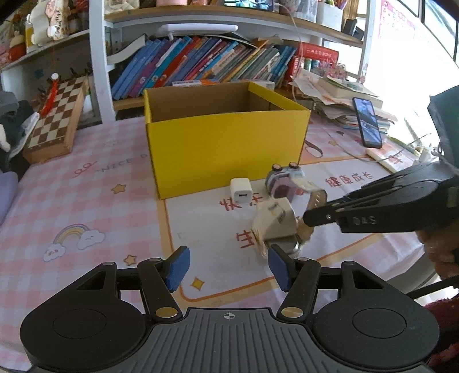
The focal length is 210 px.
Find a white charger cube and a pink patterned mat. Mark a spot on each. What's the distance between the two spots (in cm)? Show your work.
White charger cube: pixel (241, 190), depth: about 28.9 cm
Pink patterned mat: pixel (86, 200), depth: about 28.8 cm
Gap in the image plane: about 24.8 cm
Depth gap = 28.9 - 28.8 = 0.1 cm
Straight-line distance = sqrt(gap in the image plane^2 + depth gap^2) = sqrt(24.8^2 + 0.1^2) = 24.8 cm
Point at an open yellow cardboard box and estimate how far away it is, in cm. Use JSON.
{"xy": [226, 149], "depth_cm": 28.6}
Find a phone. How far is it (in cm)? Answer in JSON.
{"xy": [367, 121], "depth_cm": 50.4}
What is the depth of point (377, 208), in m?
0.114
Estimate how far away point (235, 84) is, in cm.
42.7
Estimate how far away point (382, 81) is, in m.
0.960
